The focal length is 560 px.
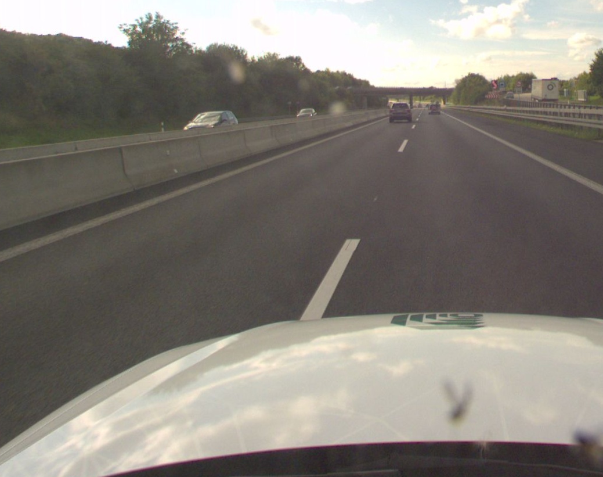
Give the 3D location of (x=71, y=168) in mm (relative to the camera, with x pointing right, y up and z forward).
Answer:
(-3490, 1182, 9919)

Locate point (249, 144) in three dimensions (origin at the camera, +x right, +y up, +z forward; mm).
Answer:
(-1515, 2939, 18380)

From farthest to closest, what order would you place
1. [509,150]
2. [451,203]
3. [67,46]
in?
[67,46] > [509,150] > [451,203]

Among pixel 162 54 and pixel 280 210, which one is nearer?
pixel 280 210

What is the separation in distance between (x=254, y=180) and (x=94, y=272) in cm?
631

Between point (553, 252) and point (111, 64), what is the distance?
50.1 metres

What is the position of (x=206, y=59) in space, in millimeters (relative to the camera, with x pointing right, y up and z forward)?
(-11699, 22058, 72116)

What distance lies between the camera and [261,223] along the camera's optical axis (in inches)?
309

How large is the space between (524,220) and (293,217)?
319cm

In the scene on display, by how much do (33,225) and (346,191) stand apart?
4.56 m

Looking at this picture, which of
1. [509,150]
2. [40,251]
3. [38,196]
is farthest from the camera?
[509,150]

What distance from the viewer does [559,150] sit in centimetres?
1631

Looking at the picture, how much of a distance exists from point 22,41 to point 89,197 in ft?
137

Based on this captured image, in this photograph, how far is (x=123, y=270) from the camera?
5983mm

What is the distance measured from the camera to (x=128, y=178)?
11.4m

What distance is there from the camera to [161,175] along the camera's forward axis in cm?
1245

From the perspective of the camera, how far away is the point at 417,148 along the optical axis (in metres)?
18.9

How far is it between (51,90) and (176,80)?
56.1ft

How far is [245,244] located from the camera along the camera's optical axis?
22.4 feet

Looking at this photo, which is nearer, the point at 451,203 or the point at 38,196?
the point at 451,203

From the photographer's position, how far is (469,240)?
614 cm

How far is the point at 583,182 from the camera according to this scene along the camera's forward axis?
9749mm

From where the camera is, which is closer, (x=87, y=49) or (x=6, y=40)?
(x=6, y=40)
